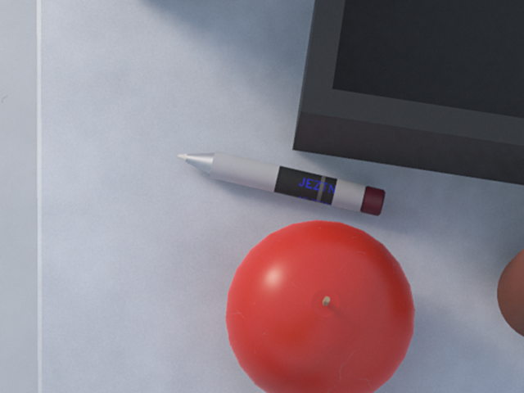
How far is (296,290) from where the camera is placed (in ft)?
2.501

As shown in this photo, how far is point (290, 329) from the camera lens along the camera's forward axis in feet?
2.495

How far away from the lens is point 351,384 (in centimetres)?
77.0

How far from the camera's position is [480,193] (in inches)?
33.40

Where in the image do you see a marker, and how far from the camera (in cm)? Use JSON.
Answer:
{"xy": [288, 181], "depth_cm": 83.4}

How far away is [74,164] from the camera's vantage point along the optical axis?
33.27 inches

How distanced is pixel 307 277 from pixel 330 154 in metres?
0.099

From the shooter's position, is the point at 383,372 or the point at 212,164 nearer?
the point at 383,372

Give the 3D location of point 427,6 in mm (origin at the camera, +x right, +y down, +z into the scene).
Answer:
(78, -89, 862)

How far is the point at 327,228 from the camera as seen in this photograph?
0.782 m

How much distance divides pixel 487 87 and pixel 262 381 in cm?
18.3

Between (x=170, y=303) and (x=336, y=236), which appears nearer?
(x=336, y=236)

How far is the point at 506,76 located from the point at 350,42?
7.5 cm

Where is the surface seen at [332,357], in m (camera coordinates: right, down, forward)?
(0.029, 0.067, 0.761)

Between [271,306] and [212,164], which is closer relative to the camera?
[271,306]

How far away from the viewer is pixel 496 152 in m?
0.795

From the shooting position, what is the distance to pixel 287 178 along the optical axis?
2.737ft

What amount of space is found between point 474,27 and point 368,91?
0.194 ft
